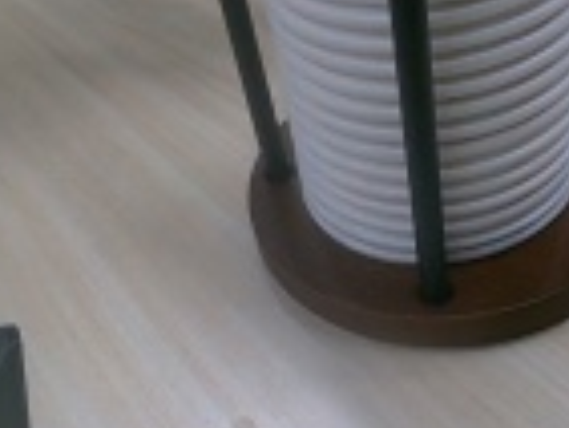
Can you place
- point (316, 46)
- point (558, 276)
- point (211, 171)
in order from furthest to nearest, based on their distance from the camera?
1. point (211, 171)
2. point (558, 276)
3. point (316, 46)

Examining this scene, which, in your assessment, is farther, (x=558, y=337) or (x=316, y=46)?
(x=558, y=337)

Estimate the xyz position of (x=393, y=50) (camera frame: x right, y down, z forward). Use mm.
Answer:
(19, -29, 160)

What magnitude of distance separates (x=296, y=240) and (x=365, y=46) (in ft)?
0.217

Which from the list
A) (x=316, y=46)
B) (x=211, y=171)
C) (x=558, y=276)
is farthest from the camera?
(x=211, y=171)

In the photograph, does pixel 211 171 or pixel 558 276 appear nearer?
pixel 558 276

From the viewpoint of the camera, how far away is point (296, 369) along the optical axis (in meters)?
0.213

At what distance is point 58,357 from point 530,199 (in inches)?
4.99

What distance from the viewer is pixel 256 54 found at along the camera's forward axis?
22.2cm

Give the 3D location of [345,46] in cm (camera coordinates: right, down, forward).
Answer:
(1.2, -3.3, 17.9)

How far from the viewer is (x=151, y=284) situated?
0.243 metres

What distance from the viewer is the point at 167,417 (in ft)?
0.686

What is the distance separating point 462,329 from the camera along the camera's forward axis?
203 millimetres

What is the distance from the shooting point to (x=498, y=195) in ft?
0.662

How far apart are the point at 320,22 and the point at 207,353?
8.8 centimetres

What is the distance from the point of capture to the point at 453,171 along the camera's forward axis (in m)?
0.195

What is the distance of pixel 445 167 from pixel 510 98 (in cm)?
2.0

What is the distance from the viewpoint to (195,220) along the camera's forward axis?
10.19 inches

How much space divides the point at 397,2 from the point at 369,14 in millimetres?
21

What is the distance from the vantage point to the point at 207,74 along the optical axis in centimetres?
31.3

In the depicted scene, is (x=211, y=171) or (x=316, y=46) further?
(x=211, y=171)

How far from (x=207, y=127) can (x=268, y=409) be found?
0.115m

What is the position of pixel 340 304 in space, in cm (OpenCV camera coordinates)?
(1.4, 2.2, 21.0)
